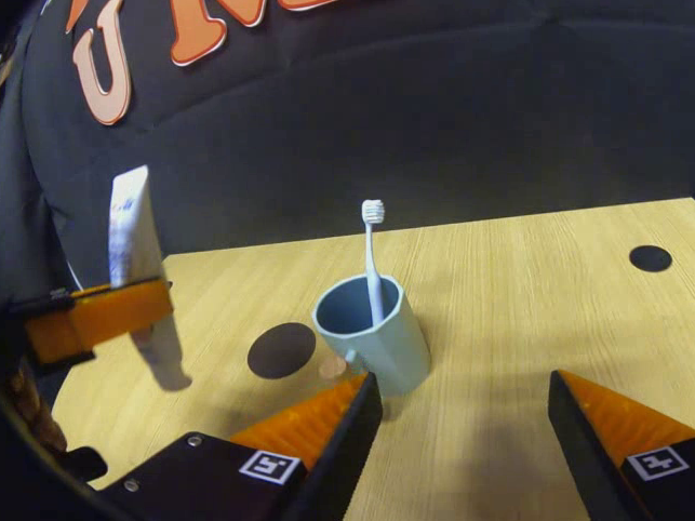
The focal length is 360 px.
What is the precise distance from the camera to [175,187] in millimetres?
662

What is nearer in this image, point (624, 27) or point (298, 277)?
point (624, 27)

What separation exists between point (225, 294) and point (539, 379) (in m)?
0.501

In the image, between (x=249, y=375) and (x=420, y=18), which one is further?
(x=249, y=375)

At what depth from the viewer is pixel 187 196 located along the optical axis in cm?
66.6

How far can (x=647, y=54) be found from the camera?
0.677 feet

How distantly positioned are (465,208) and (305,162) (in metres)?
0.255

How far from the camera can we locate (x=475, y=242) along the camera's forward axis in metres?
0.450

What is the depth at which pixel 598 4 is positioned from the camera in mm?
194

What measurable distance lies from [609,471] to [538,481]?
6.63 inches

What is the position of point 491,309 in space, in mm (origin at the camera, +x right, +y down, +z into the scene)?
(148, 61, 338)

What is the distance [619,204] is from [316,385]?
0.491m

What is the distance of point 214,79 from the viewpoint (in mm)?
439

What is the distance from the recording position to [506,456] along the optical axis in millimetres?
201

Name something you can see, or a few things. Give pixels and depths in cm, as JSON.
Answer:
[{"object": "dark round coaster", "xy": [281, 350], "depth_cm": 40.4}, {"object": "light wood-grain desktop", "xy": [542, 311], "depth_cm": 30.4}, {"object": "white toothbrush", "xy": [376, 301], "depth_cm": 27.9}]

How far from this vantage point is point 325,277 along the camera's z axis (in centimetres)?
51.4

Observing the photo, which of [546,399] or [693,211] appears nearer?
[546,399]

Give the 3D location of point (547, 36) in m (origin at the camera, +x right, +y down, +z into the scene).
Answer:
(0.194, -0.279, 0.252)
